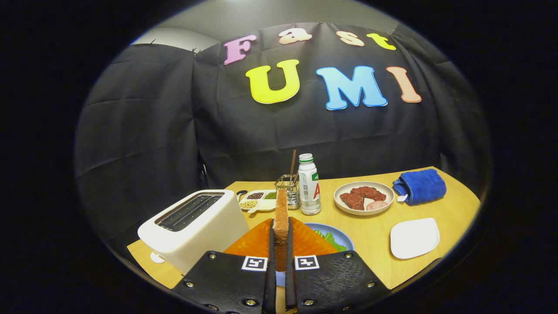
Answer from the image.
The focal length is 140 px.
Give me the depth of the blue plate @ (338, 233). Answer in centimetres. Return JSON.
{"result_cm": 25.0}
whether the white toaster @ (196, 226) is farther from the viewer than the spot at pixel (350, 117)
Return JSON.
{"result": false}
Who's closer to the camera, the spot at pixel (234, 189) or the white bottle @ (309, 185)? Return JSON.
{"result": "white bottle @ (309, 185)"}
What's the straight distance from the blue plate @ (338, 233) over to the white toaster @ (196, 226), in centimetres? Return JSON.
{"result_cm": 27.5}
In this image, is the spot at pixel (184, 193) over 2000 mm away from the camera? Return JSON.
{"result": false}
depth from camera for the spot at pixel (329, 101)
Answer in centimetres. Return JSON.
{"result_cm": 60.6}
